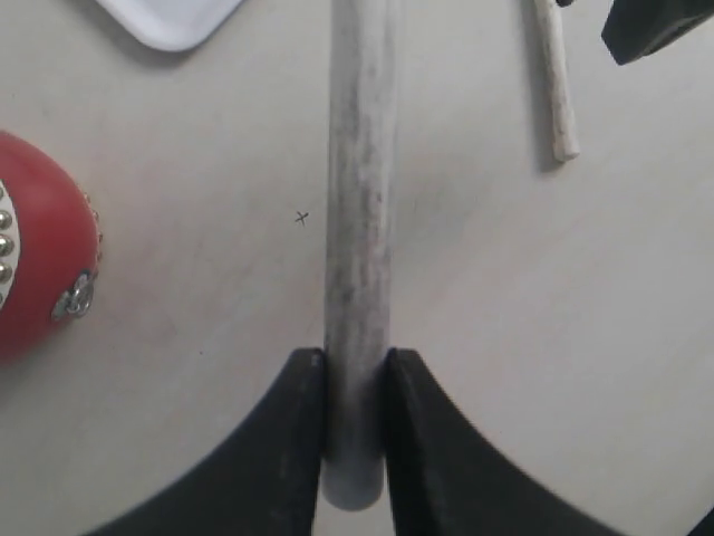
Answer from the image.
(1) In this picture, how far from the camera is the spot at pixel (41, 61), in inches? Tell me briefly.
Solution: The spot at pixel (41, 61) sits 13.6 in from the camera.
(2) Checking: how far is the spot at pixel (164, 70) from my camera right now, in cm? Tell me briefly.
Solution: The spot at pixel (164, 70) lies at roughly 34.7 cm from the camera.
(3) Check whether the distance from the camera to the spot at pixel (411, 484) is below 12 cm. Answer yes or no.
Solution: yes
